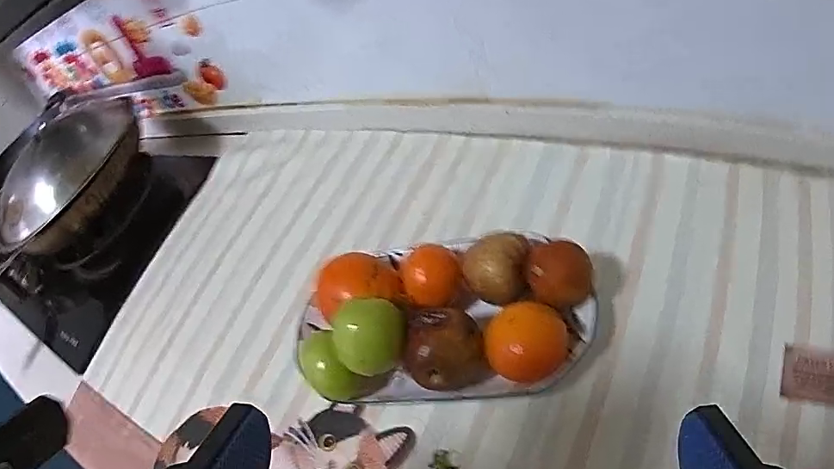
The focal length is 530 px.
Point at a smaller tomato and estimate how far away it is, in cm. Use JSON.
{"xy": [430, 273], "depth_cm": 44.7}
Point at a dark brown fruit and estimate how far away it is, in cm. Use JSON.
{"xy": [444, 351], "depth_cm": 39.6}
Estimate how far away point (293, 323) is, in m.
0.535
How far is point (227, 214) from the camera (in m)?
0.678
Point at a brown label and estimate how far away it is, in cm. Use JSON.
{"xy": [812, 374], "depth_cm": 36.2}
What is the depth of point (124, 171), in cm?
64.1
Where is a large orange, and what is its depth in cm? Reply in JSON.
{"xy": [526, 339], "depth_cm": 39.0}
